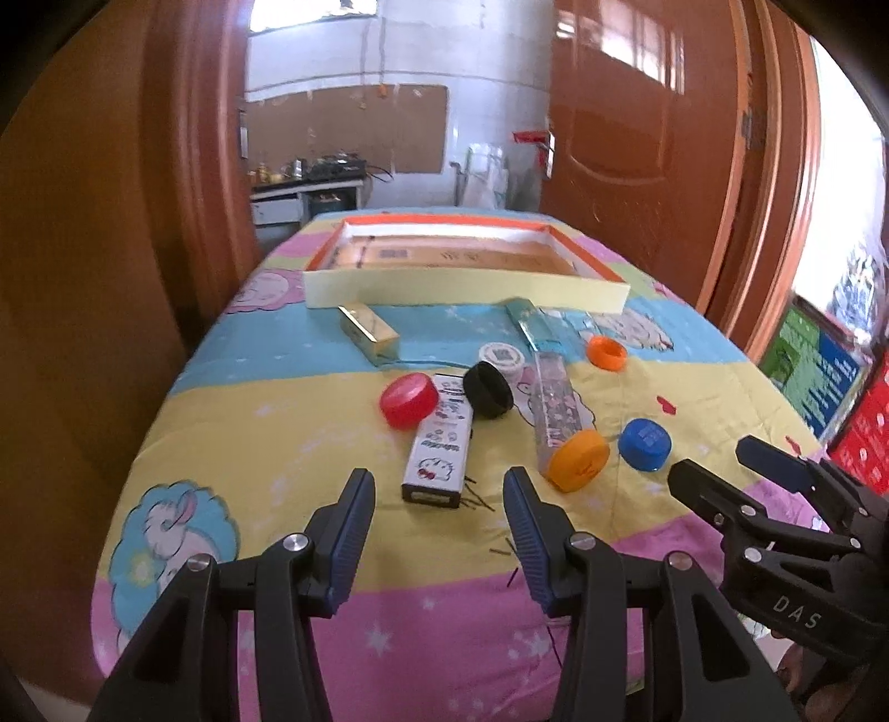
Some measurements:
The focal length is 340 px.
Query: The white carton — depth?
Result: 149 mm
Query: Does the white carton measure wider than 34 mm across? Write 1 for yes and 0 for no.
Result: 0
